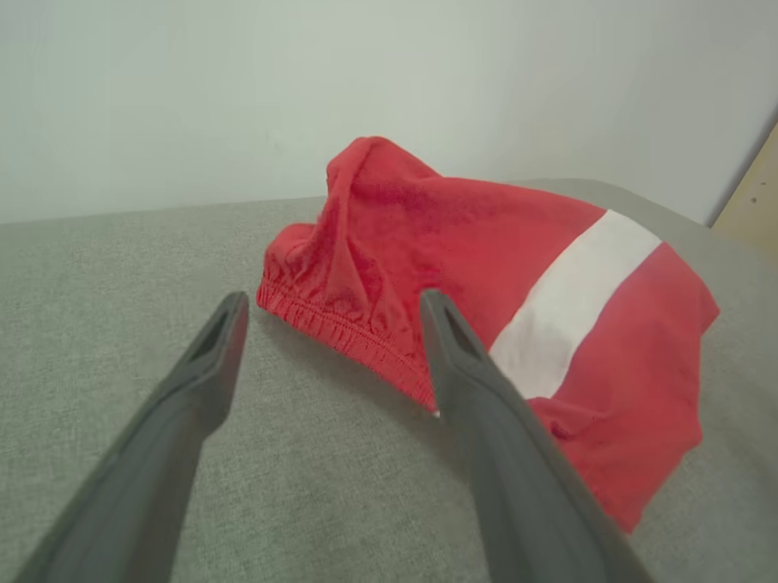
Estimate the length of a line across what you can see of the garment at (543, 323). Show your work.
Real span ≈ 21.6 cm
Edges: (328, 191), (697, 418)
Span in the image = sqrt((697 - 328)^2 + (418 - 191)^2) = 433 px
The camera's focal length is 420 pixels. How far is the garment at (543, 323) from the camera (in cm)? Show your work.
Depth = focal length * real span / span in the image = 420 * 21.6 / 433 = 21.0 cm
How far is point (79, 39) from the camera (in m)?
0.401
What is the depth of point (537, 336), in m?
0.205
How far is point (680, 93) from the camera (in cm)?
79.8
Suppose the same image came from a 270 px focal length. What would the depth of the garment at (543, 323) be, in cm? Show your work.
Depth = focal length * real span / span in the image = 270 * 21.6 / 433 = 13.5 cm
